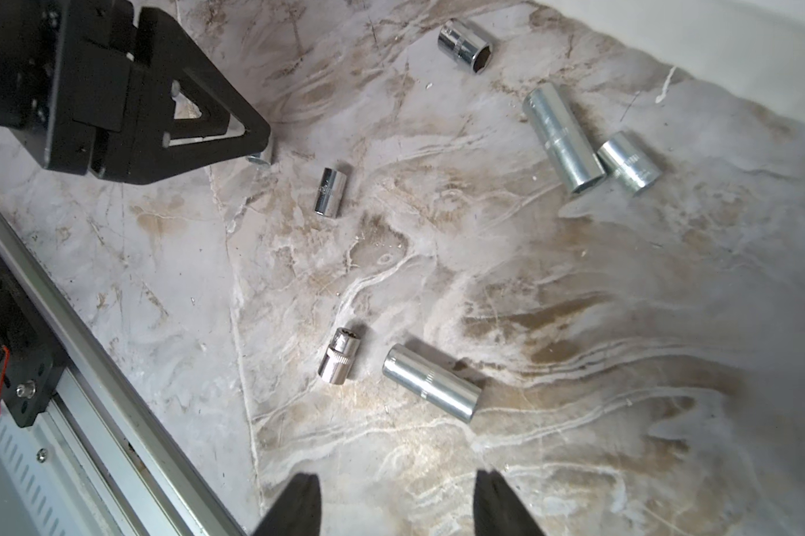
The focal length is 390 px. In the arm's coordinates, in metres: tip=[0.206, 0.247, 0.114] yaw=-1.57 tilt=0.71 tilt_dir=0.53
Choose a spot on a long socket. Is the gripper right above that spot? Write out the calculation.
Long socket: at (430, 382)
Going straight down, the gripper lands at: (484, 413)
Offset right in the image ≈ -0.022 m
Offset up in the image ≈ 0.014 m
Image right, in the arm's axes = (cos(yaw), sin(yaw)) = (cos(-1.57), sin(-1.57)) = (0.001, -1.000)
Image up, in the arm's axes = (-sin(yaw), cos(yaw)) = (1.000, 0.001)
Move = offset right × image right + offset up × image up = -0.022 × (0.001, -1.000) + 0.014 × (1.000, 0.001) = (0.014, 0.022) m
New position = tip + move = (0.206, 0.247) + (0.014, 0.022) = (0.220, 0.269) m
Distance to move = √(0.014² + 0.022²) = 0.026 m
Lined up (within 0.02 m)? 0.026 ≥ 0.02, so no
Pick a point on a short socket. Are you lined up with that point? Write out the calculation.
Short socket: at (338, 355)
Going straight down, the gripper lands at: (484, 413)
Offset right in the image ≈ -0.073 m
Offset up in the image ≈ 0.024 m
Image right, in the arm's axes = (cos(yaw), sin(yaw)) = (cos(-1.57), sin(-1.57)) = (0.001, -1.000)
Image up, in the arm's axes = (-sin(yaw), cos(yaw)) = (1.000, 0.001)
Move = offset right × image right + offset up × image up = -0.073 × (0.001, -1.000) + 0.024 × (1.000, 0.001) = (0.024, 0.073) m
New position = tip + move = (0.206, 0.247) + (0.024, 0.073) = (0.230, 0.320) m
Distance to move = √(0.024² + 0.073²) = 0.077 m
Lined up (within 0.02 m)? 0.077 ≥ 0.02, so no
